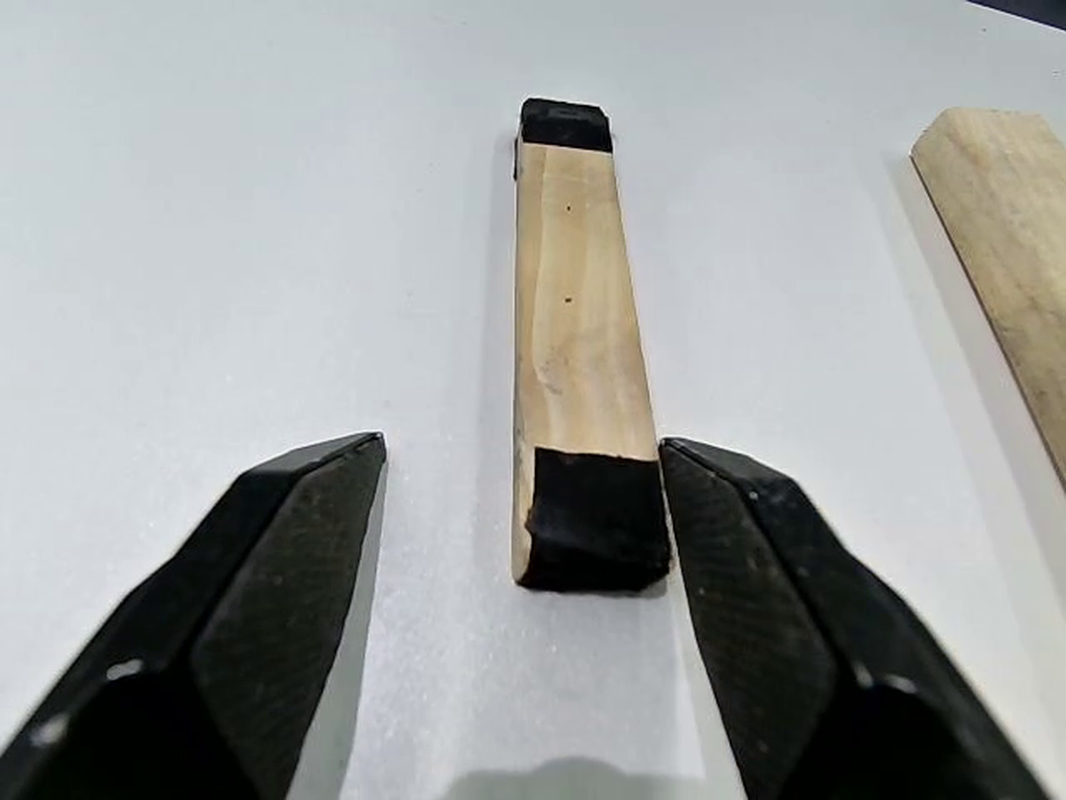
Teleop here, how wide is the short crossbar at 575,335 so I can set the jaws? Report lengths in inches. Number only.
1.1

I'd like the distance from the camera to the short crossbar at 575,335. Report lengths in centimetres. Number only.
10.8

